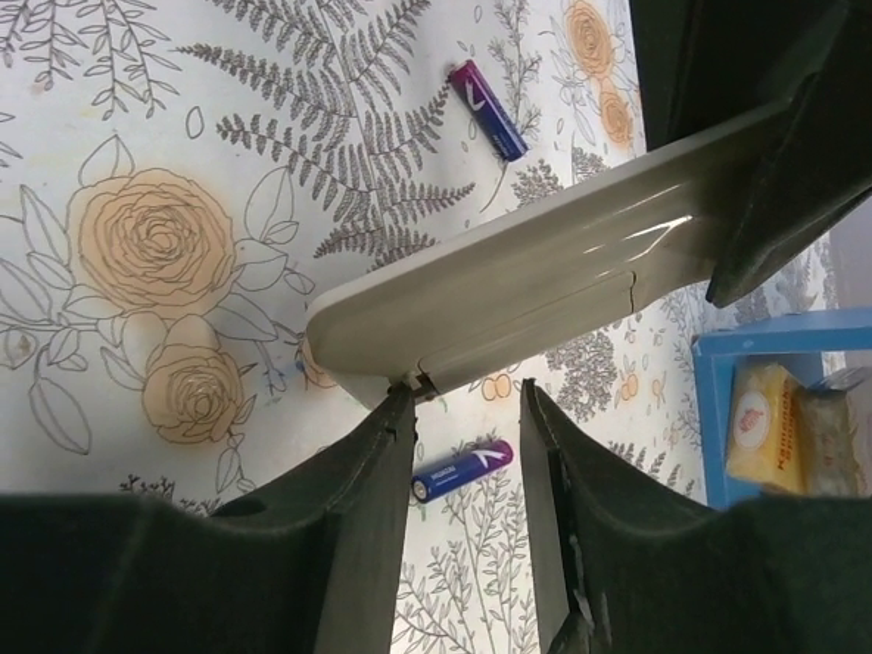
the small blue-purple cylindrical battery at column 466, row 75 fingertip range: 137 mm
